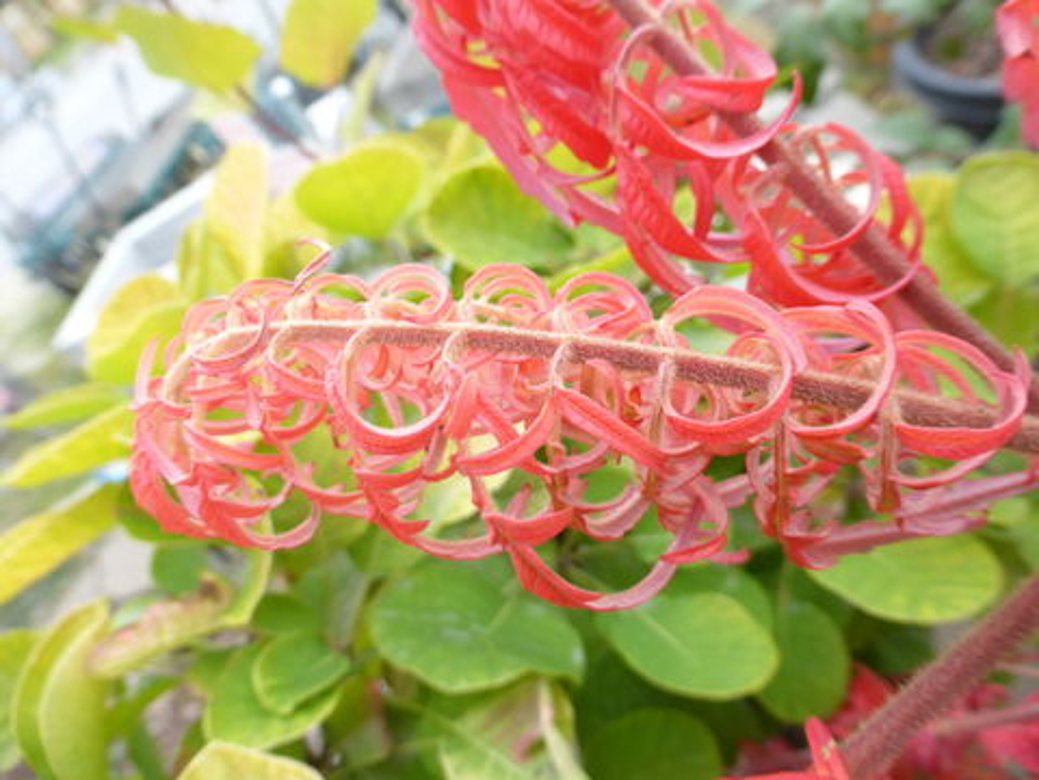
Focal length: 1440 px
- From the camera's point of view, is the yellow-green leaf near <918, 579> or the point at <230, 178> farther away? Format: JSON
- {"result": "point at <230, 178>"}
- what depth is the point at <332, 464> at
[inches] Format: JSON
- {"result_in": 15.8}
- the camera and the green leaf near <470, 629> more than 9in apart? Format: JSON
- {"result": true}
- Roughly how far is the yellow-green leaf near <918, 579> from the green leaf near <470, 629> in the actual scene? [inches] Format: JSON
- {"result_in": 5.1}
